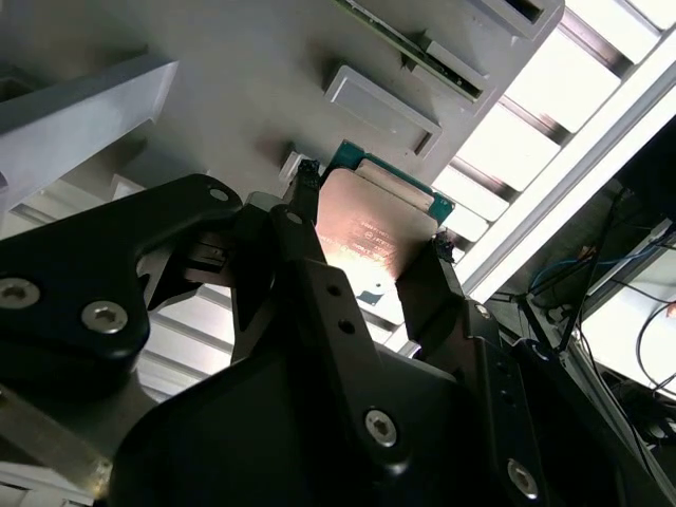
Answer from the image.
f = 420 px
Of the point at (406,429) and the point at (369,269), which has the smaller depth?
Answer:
the point at (406,429)
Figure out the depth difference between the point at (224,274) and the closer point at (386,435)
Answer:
0.048 metres
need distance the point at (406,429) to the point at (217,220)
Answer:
0.064 metres
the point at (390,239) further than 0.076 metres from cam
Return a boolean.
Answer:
true
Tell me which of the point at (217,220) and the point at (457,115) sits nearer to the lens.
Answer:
the point at (217,220)
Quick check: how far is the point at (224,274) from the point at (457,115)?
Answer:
0.152 metres
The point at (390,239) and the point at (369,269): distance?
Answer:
0.014 metres
